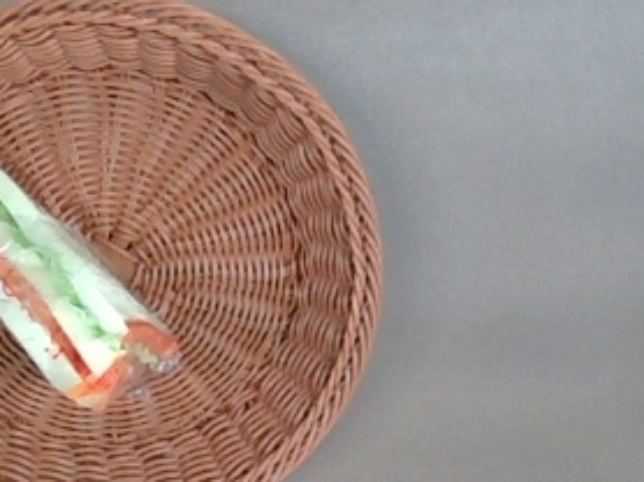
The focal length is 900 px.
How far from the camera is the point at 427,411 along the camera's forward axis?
565mm

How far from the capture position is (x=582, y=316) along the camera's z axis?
57.2cm

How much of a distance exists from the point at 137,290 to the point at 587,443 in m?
0.30

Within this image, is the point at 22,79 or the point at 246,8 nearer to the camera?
the point at 22,79

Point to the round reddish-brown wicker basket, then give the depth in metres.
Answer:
(232, 86), 0.475 metres

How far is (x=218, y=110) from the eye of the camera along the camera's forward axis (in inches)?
19.69

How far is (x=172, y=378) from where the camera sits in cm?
51.5

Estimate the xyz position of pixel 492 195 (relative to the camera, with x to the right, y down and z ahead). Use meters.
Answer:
(0.097, -0.026, 0.547)

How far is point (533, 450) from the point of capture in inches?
22.95

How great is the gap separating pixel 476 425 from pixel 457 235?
121 millimetres

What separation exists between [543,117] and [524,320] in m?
0.12

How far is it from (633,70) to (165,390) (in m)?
0.33

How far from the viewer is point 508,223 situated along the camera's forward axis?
0.55 metres

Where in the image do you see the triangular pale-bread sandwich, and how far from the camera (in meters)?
[49,283], 0.409 meters

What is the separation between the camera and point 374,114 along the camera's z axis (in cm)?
52.5

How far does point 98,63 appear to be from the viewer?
0.47 m

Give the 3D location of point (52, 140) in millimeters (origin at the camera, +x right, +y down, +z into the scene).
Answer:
(-147, -55, 477)

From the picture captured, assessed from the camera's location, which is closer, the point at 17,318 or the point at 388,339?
the point at 17,318

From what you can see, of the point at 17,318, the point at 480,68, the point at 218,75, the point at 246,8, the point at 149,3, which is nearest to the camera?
the point at 17,318
